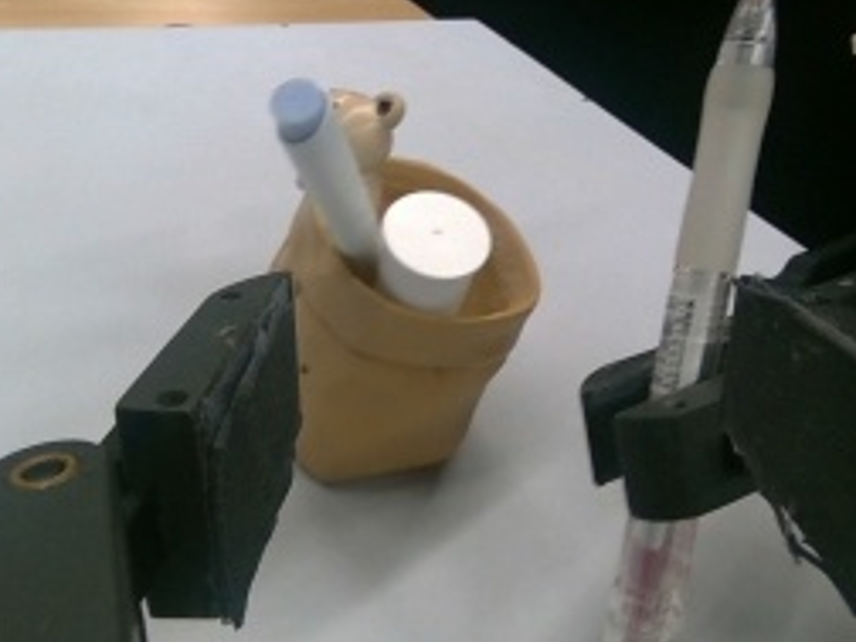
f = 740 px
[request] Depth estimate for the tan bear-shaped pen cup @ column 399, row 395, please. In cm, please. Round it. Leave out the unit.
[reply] 20
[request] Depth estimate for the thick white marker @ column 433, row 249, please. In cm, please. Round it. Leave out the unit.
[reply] 18
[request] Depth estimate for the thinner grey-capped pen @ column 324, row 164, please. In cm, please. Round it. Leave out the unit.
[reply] 15
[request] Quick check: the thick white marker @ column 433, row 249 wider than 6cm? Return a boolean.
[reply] False
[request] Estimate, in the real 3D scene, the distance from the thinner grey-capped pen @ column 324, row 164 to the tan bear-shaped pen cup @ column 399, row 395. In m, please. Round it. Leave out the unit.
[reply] 0.08
